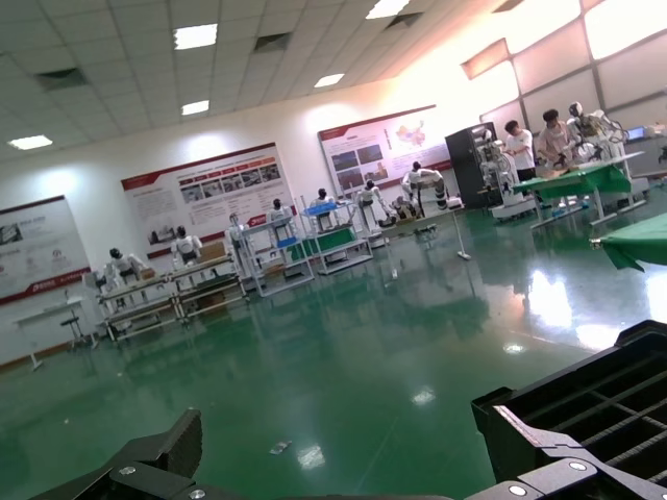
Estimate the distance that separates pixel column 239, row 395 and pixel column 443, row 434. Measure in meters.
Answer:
roughly 1.71 m
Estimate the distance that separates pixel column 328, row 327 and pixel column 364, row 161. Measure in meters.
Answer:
roughly 4.69 m
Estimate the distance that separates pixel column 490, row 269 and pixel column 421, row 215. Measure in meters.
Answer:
roughly 1.01 m
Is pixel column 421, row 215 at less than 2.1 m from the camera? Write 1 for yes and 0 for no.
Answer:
0
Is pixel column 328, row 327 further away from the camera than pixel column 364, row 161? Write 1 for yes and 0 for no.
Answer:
0
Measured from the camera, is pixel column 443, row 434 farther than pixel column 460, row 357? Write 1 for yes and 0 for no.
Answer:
0
